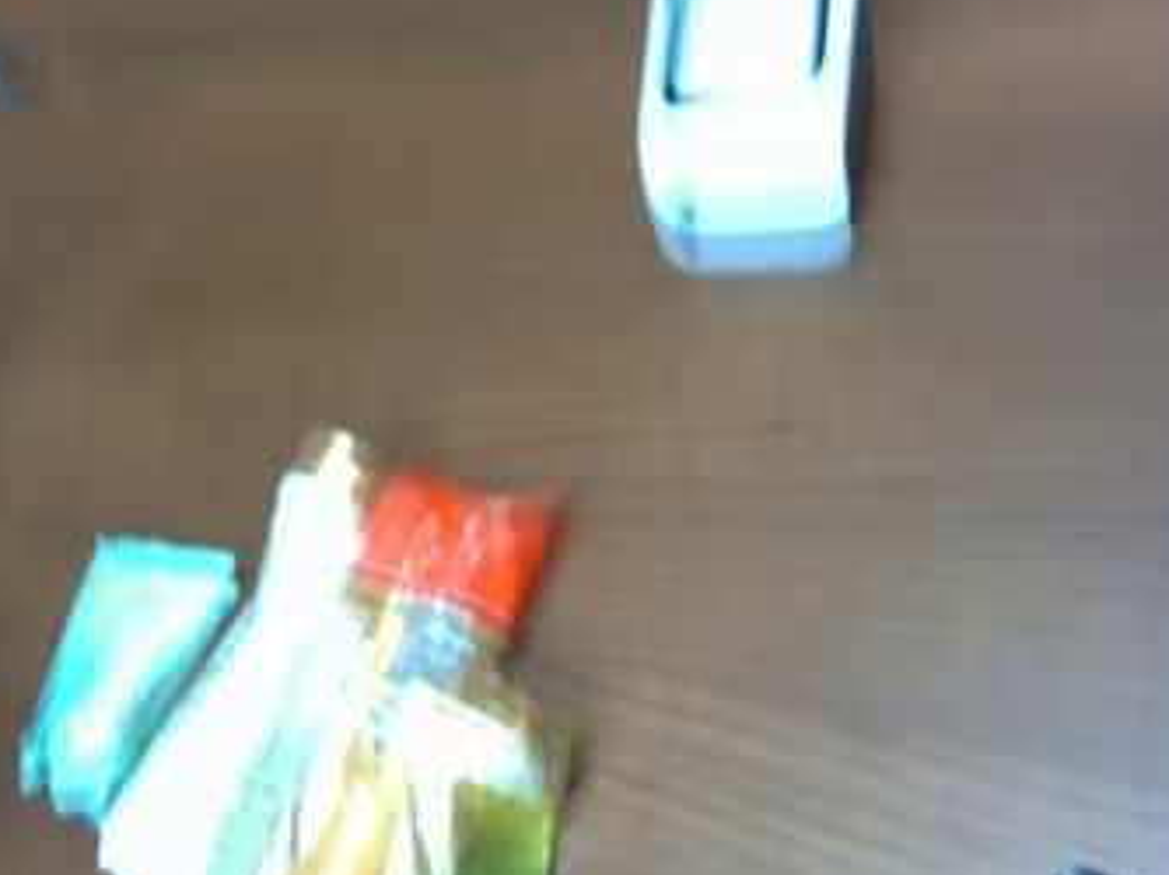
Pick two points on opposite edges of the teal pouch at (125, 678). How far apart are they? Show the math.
True size ~ 13.3 cm
Edges: (73, 813), (175, 549)
Size in pixels = sqrt((175 - 73)**2 + (813 - 549)**2) = 283 px
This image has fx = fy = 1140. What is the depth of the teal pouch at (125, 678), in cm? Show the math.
Depth = focal length * true size / size in pixels = 1140 * 13.3 / 283 = 53.6 cm
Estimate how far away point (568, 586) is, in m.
0.48
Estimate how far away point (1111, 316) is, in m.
0.43
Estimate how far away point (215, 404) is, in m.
0.63
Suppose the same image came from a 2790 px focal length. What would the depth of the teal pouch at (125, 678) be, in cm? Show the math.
Depth = focal length * true size / size in pixels = 2790 * 13.3 / 283 = 131.1 cm
